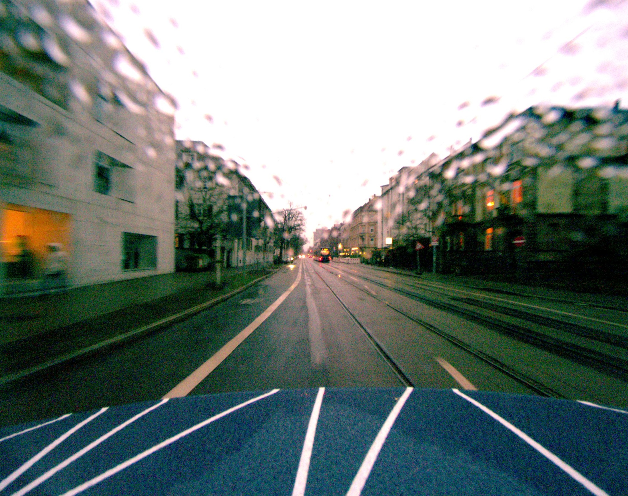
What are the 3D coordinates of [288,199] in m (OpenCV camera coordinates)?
(-4.17, -7.90, 43.72)

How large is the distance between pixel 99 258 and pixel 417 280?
18386 millimetres

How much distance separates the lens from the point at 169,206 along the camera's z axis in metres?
18.8

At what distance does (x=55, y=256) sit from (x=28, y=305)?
5.36 ft

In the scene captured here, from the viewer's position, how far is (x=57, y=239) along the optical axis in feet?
35.7

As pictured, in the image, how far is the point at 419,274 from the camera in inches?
893

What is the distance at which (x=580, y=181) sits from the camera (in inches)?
802

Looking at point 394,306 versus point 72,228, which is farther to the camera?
point 72,228

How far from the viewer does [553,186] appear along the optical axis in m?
20.5

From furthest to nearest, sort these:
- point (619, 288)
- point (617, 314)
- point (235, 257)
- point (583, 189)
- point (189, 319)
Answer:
1. point (235, 257)
2. point (583, 189)
3. point (619, 288)
4. point (617, 314)
5. point (189, 319)

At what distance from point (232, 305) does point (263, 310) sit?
5.56 ft

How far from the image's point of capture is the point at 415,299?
380 inches

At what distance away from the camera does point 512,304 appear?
8.91 meters

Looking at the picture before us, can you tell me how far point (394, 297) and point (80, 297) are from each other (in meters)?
11.8

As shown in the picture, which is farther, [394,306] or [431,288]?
[431,288]

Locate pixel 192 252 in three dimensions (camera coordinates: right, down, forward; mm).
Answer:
(-10888, 498, 23934)

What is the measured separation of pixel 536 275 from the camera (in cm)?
1917

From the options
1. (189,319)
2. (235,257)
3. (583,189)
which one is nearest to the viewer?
(189,319)

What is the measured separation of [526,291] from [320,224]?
2499 cm

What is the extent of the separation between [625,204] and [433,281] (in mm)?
17980

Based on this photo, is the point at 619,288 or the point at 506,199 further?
the point at 506,199

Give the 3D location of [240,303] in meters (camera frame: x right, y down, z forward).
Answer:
(-2.67, 2.05, 9.57)

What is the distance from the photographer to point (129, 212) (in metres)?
14.6
